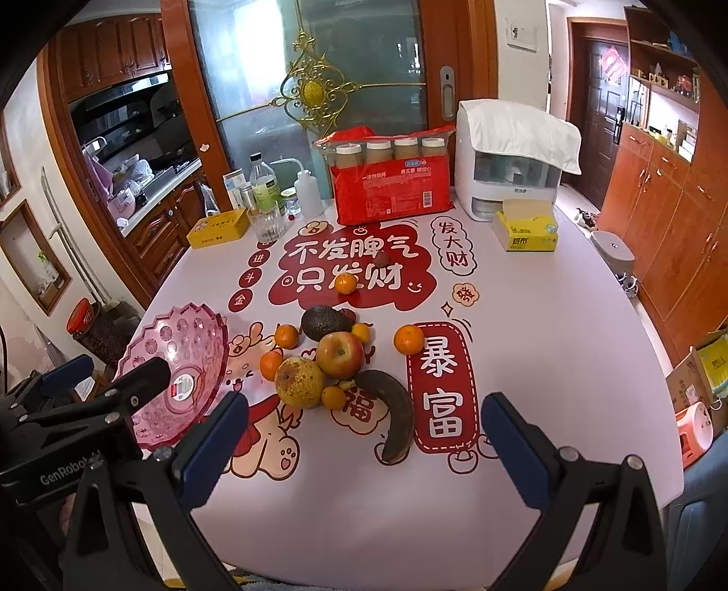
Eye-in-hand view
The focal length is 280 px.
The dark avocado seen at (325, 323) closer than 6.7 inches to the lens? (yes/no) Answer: no
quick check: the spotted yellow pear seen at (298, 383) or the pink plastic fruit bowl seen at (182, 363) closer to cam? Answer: the spotted yellow pear
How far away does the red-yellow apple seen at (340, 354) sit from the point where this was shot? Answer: 14.7 inches
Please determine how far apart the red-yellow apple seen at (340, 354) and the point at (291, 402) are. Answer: 3.6 inches
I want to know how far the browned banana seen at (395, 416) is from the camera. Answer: 13.1 inches
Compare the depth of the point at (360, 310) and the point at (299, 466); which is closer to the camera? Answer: the point at (299, 466)
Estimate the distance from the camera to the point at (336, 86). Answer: 21.7 inches
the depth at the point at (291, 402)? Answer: 13.5 inches
